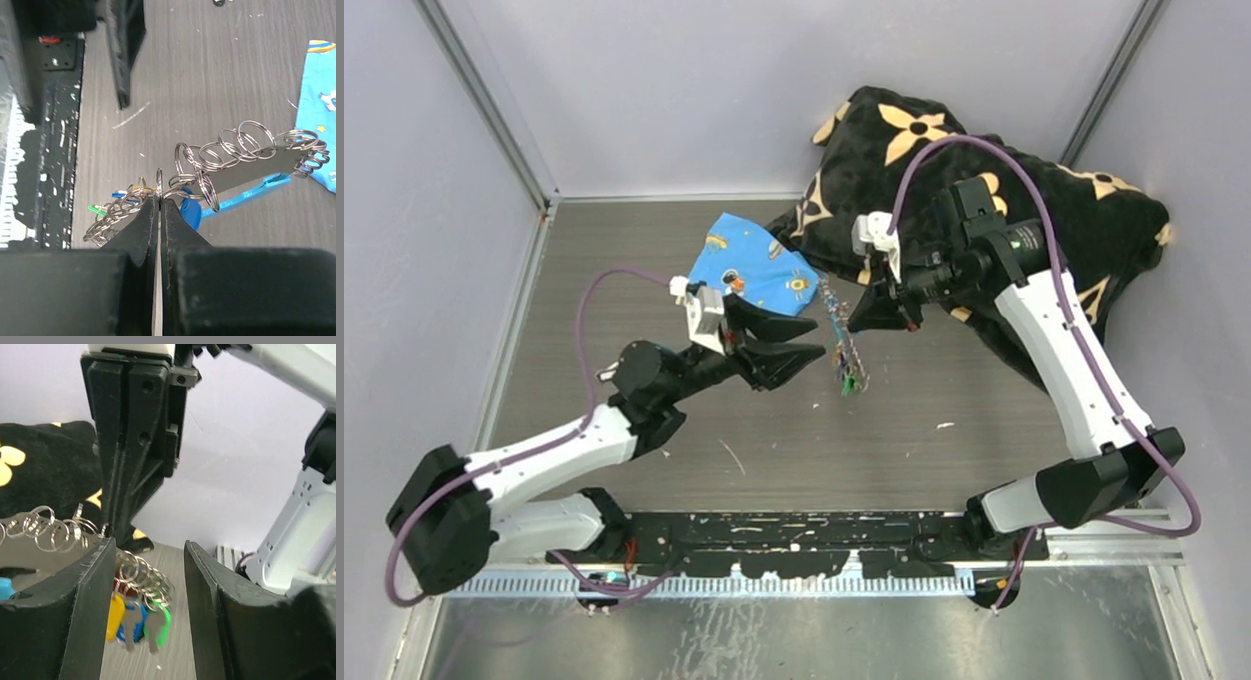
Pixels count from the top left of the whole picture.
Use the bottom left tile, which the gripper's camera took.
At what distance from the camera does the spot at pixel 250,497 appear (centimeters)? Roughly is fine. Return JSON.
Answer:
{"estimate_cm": 75}
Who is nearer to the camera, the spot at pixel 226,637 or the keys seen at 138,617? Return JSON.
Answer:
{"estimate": "spot at pixel 226,637"}
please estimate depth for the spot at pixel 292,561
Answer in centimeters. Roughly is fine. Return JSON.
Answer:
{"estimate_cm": 42}
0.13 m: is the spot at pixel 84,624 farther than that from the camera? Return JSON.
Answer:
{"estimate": false}
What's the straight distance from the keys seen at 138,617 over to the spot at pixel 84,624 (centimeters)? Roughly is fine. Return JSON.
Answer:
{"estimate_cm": 11}
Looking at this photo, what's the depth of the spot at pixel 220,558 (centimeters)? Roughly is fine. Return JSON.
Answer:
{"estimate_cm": 76}
